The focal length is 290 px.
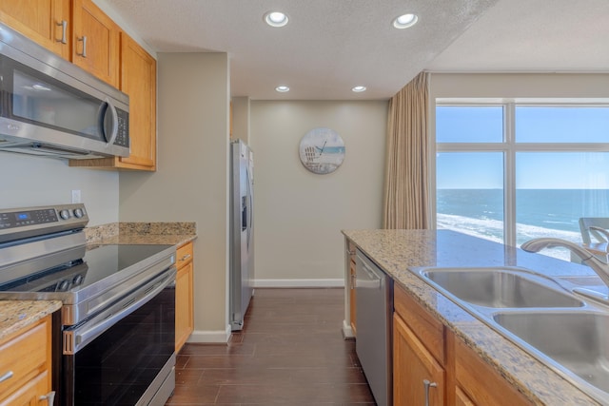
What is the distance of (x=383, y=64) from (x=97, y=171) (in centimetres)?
259

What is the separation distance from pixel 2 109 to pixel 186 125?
1432 millimetres

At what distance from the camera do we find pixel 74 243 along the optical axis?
174 centimetres

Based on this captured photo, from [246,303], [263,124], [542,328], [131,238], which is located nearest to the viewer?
[542,328]

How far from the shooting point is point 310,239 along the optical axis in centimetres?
383

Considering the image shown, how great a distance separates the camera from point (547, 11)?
7.85 feet

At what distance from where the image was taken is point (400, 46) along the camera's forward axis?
7.66 ft

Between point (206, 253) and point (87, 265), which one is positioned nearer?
point (87, 265)

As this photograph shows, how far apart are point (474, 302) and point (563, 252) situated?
3.86 meters

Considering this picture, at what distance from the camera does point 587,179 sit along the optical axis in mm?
3896

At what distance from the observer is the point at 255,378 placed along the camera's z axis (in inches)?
76.1

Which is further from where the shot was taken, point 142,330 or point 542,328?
point 142,330

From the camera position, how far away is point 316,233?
3832 millimetres

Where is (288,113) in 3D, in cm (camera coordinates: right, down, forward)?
(-21, -119, 379)

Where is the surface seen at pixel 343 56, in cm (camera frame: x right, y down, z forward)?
(35, -129, 252)

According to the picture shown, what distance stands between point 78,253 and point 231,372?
4.10 feet

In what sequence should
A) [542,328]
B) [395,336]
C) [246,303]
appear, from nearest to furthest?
1. [542,328]
2. [395,336]
3. [246,303]

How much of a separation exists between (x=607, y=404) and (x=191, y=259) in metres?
2.37

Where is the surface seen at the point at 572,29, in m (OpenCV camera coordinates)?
(2.50, -1.61, 2.67)

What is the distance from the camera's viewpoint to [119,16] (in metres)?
1.92

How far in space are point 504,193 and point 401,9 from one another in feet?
10.1

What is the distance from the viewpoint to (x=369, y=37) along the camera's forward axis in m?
2.20

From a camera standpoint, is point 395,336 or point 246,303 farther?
point 246,303
